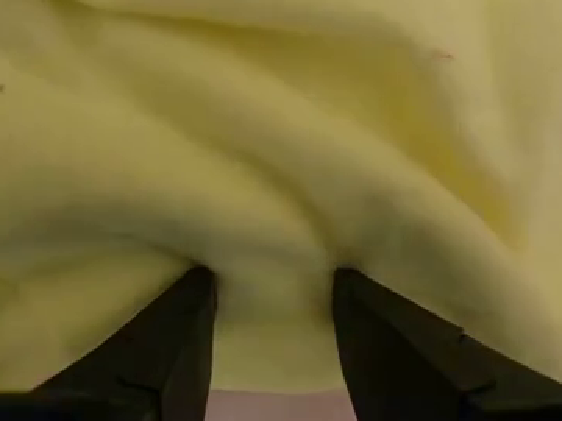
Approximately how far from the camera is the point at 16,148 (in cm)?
8.6

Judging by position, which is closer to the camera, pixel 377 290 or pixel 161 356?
pixel 161 356

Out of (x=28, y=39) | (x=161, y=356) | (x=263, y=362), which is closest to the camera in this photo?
(x=161, y=356)

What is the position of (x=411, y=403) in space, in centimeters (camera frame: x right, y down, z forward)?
(1.8, 2.8, 7.4)

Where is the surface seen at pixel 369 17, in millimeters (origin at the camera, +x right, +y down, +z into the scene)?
(16, -35, 93)

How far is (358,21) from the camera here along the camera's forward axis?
0.09m

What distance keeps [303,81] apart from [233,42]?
0.052 ft

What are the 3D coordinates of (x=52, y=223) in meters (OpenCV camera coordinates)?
(-0.043, 0.003, 0.091)

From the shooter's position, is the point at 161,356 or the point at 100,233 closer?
the point at 161,356

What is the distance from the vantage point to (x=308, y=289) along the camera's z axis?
0.365 ft

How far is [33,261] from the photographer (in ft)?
0.32

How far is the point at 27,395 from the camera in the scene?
3.4 cm

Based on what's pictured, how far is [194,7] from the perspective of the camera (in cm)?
8.8

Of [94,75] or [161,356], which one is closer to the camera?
[161,356]

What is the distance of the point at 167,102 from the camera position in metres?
0.09

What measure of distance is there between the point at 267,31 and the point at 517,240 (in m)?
0.07

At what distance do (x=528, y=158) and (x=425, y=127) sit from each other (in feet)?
0.08

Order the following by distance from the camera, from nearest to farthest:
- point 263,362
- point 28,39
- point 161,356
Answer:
point 161,356, point 28,39, point 263,362

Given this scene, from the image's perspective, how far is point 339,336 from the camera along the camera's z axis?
0.10m

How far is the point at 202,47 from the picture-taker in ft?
0.31

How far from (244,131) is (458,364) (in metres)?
0.06
